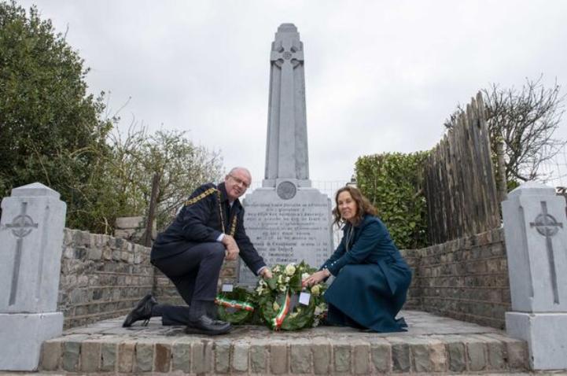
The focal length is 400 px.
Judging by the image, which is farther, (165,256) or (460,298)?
(460,298)

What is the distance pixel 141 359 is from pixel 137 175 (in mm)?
9895

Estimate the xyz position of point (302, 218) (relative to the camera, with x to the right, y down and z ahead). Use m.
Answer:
(0.26, 0.42, 5.56)

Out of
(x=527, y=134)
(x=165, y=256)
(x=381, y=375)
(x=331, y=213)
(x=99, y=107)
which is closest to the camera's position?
(x=381, y=375)

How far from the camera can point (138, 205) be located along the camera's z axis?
34.4 feet

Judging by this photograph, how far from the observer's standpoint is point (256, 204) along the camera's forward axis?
5605 millimetres

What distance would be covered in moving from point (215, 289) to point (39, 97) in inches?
347

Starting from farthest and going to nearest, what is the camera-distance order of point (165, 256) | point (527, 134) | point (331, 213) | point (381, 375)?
point (527, 134) > point (331, 213) > point (165, 256) > point (381, 375)

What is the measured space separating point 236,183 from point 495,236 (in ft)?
8.31

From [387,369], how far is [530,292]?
124cm

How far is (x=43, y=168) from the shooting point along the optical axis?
9203mm

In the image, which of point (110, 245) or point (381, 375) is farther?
point (110, 245)

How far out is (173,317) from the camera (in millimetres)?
3771

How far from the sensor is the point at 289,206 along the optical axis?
561 centimetres

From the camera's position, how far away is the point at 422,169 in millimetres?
7766

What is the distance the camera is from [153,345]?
9.30 feet

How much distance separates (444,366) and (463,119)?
12.4 feet

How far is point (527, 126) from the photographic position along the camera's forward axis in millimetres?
14172

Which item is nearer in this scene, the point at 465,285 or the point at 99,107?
the point at 465,285

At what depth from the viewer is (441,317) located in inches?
199

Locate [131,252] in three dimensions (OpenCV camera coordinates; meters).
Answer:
(-2.05, 0.88, 5.46)

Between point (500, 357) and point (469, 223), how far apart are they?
112 inches

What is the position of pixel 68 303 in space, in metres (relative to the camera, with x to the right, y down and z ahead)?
(-2.09, 1.12, 3.93)
